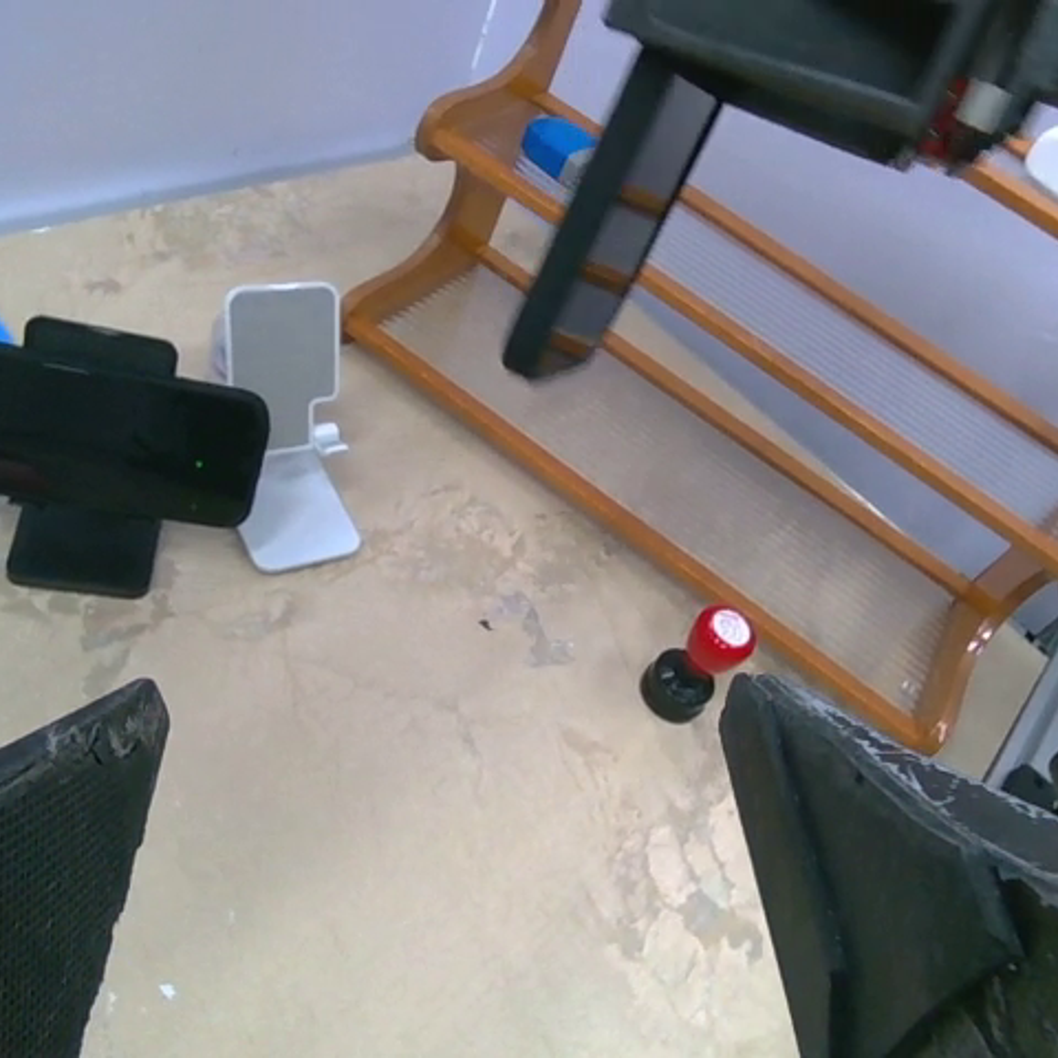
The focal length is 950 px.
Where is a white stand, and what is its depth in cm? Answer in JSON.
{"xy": [281, 320], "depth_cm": 50.7}
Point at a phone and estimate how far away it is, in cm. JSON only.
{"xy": [54, 430], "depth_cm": 44.3}
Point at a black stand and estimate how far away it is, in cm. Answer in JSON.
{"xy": [80, 549], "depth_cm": 49.1}
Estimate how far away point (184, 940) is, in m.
0.400
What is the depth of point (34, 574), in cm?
47.5
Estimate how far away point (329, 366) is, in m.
0.534
